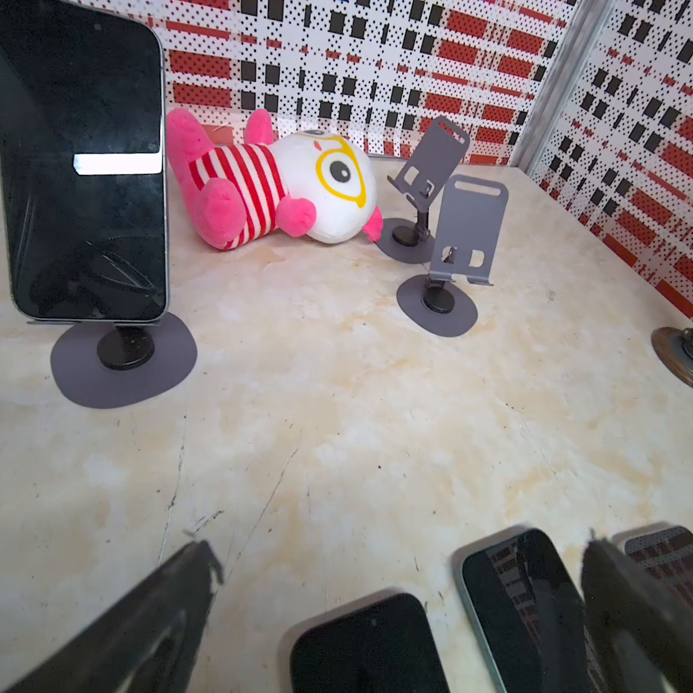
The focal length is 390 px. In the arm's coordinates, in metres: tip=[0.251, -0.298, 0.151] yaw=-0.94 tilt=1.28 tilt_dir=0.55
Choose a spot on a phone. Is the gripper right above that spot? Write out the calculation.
Phone: at (78, 73)
Where the gripper would land: (319, 672)
Gap right in the image ≈ -0.165 m
Gap up in the image ≈ 0.197 m
Image right, in the arm's axes = (cos(yaw), sin(yaw)) = (cos(-0.94), sin(-0.94)) = (0.590, -0.808)
Image up, in the arm's axes = (-sin(yaw), cos(yaw)) = (0.808, 0.590)
Move = gap right × image right + gap up × image up = -0.165 × (0.590, -0.808) + 0.197 × (0.808, 0.590) = (0.062, 0.250) m
New position = tip + move = (0.251, -0.298) + (0.062, 0.250) = (0.313, -0.048) m
Length of the move = √(0.062² + 0.250²) = 0.258 m
Lined up (within 0.02 m)? 0.258 ≥ 0.02, so no
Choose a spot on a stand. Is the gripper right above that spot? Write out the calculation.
Stand: at (113, 364)
Where the gripper would land: (319, 672)
Gap right in the image ≈ -0.155 m
Gap up in the image ≈ 0.148 m
Image right, in the arm's axes = (cos(yaw), sin(yaw)) = (cos(-0.94), sin(-0.94)) = (0.590, -0.808)
Image up, in the arm's axes = (-sin(yaw), cos(yaw)) = (0.808, 0.590)
Move = gap right × image right + gap up × image up = -0.155 × (0.590, -0.808) + 0.148 × (0.808, 0.590) = (0.028, 0.213) m
New position = tip + move = (0.251, -0.298) + (0.028, 0.213) = (0.279, -0.085) m
Length of the move = √(0.028² + 0.213²) = 0.215 m
Lined up (within 0.02 m)? 0.215 ≥ 0.02, so no
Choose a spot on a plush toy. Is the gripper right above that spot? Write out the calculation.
Plush toy: at (298, 183)
Where the gripper would land: (319, 672)
Gap right in the image ≈ -0.069 m
Gap up in the image ≈ 0.323 m
Image right, in the arm's axes = (cos(yaw), sin(yaw)) = (cos(-0.94), sin(-0.94)) = (0.590, -0.808)
Image up, in the arm's axes = (-sin(yaw), cos(yaw)) = (0.808, 0.590)
Move = gap right × image right + gap up × image up = -0.069 × (0.590, -0.808) + 0.323 × (0.808, 0.590) = (0.220, 0.246) m
New position = tip + move = (0.251, -0.298) + (0.220, 0.246) = (0.471, -0.052) m
Length of the move = √(0.220² + 0.246²) = 0.330 m
Lined up (within 0.02 m)? 0.330 ≥ 0.02, so no
